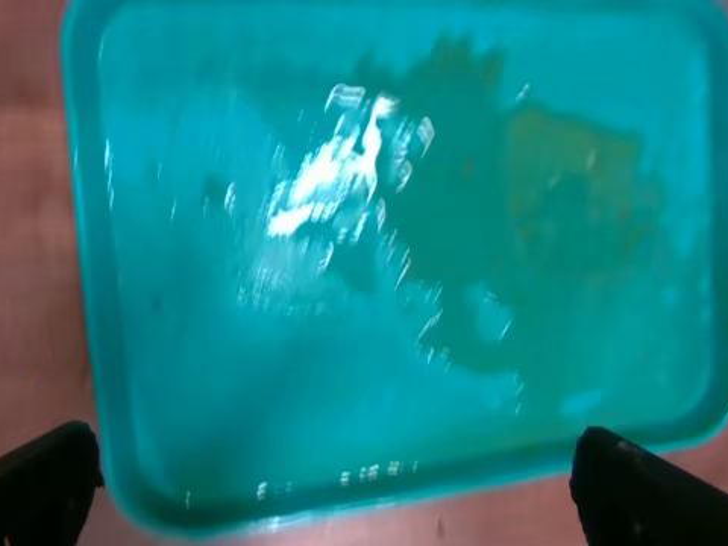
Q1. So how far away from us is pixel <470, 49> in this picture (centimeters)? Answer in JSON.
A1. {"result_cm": 29.7}

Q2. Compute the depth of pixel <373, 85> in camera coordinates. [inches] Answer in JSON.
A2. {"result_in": 11.1}

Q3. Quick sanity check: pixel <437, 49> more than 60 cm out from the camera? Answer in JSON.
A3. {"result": false}

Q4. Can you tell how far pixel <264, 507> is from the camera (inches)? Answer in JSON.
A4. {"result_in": 10.7}

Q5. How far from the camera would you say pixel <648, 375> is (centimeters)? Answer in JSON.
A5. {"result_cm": 34.6}

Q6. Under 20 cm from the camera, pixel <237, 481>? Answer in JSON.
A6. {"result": false}

